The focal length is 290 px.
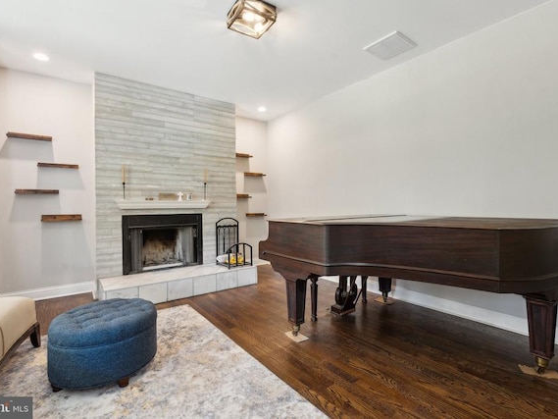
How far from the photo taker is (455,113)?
2.95 metres

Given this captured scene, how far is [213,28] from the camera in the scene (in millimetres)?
2695

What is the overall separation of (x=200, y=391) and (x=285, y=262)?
41.0 inches

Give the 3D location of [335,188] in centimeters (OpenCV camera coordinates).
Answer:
(85, -31, 429)

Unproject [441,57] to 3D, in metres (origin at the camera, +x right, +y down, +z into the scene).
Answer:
(1.73, -1.62, 3.05)

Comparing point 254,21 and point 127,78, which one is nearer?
point 254,21

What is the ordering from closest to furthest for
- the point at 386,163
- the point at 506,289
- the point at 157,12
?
1. the point at 506,289
2. the point at 157,12
3. the point at 386,163

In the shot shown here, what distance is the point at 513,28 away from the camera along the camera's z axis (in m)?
2.56

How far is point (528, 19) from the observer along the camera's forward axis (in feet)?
8.13

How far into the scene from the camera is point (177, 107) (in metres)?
4.20

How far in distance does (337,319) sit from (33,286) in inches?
147

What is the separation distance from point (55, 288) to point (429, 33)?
5221 millimetres

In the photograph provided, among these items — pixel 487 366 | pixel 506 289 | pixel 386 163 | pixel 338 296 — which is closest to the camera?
pixel 506 289

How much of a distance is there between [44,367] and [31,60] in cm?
330

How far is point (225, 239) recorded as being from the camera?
469 cm

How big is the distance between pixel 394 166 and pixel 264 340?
252 cm

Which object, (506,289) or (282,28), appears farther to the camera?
(282,28)

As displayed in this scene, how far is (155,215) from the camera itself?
398 cm

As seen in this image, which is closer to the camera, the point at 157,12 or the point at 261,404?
the point at 261,404

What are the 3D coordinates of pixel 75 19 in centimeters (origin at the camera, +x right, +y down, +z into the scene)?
(-182, -170, 255)

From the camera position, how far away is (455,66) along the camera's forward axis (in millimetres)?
2940

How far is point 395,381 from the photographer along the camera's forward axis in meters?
1.88

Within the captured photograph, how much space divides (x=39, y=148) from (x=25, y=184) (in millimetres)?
486
